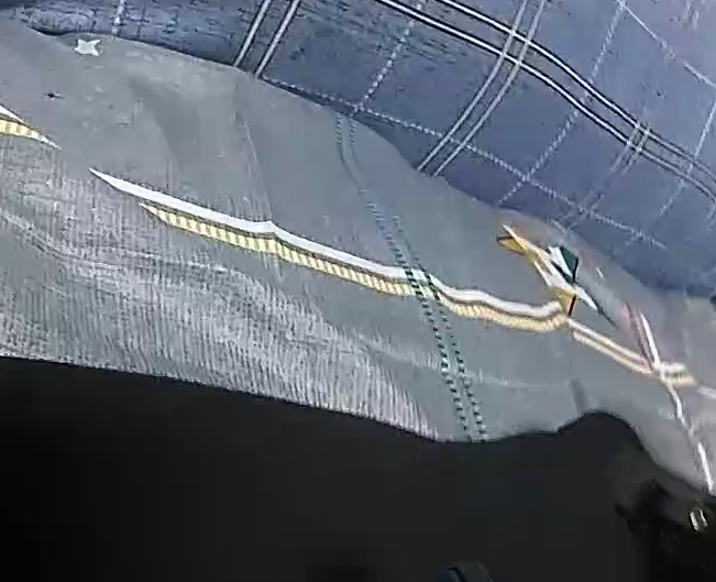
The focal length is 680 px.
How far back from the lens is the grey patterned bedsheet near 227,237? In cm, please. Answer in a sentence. Seen from the camera, the grey patterned bedsheet near 227,237 lies at a depth of 24.4 cm.
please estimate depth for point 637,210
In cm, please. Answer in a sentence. Looking through the camera, point 637,210 is about 57.1 cm away.
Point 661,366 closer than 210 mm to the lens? no
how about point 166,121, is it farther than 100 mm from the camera yes
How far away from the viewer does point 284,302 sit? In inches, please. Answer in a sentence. The depth of point 284,302 is 9.1 in.
